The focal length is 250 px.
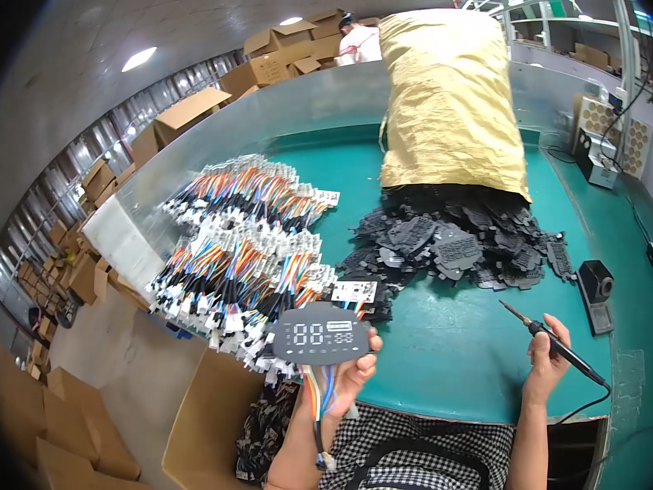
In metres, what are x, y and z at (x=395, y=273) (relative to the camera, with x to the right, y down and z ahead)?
(0.138, 0.057, 0.486)

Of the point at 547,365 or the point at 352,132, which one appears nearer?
the point at 547,365

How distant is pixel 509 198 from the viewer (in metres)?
0.503

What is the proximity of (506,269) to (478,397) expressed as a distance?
0.823 ft

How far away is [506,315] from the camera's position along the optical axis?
13.70 inches

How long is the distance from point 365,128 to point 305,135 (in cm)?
29.9

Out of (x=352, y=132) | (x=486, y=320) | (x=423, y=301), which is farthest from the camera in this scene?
(x=352, y=132)

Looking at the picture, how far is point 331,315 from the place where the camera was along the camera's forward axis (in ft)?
0.882

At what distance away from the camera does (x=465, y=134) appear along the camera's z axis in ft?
1.420

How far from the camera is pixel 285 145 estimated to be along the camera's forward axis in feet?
3.844

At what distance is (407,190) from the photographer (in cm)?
57.4

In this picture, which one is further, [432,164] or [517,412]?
[432,164]

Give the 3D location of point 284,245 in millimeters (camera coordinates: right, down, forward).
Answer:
(-86, 0, 513)

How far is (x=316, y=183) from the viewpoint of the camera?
1.201 m

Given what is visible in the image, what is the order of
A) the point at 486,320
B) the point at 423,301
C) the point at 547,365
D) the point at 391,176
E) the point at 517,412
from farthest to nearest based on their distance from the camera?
the point at 391,176 > the point at 423,301 > the point at 486,320 > the point at 517,412 > the point at 547,365

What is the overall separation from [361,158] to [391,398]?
1074 millimetres

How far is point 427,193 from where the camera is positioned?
55.2cm

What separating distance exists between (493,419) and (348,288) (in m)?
0.333

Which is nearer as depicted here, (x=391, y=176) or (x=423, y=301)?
(x=423, y=301)

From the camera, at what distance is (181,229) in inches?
32.74

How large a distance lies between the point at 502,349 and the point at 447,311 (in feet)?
0.420

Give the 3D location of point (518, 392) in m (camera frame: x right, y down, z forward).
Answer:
(0.298, 0.232, 0.256)

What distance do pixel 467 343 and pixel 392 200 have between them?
396 millimetres
